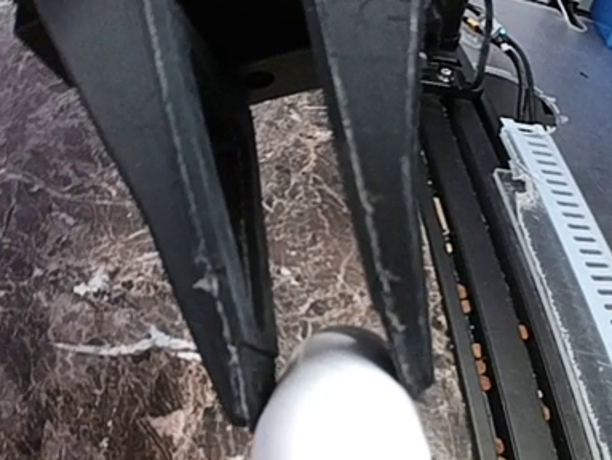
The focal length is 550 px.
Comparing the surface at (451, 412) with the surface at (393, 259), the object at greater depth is the surface at (451, 412).
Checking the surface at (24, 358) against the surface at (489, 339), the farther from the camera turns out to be the surface at (489, 339).
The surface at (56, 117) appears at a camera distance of 324 mm.
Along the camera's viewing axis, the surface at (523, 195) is 334 mm out.
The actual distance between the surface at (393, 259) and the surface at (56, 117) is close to 314 mm.
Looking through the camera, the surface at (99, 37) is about 74 mm away.
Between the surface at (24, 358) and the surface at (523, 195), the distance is 299 mm.
